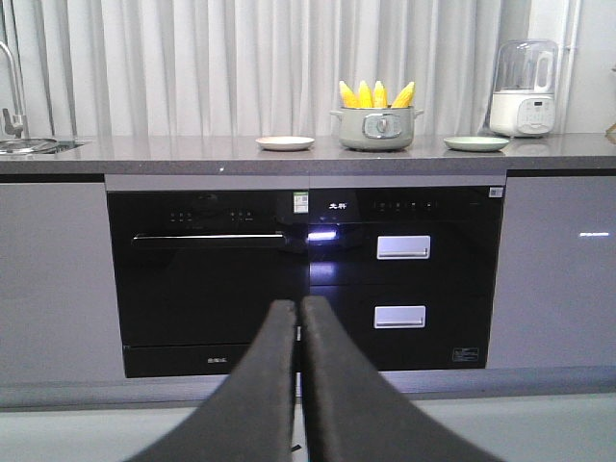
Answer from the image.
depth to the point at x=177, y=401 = 1.57 meters
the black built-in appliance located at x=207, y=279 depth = 1.45 meters
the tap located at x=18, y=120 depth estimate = 1.80 meters
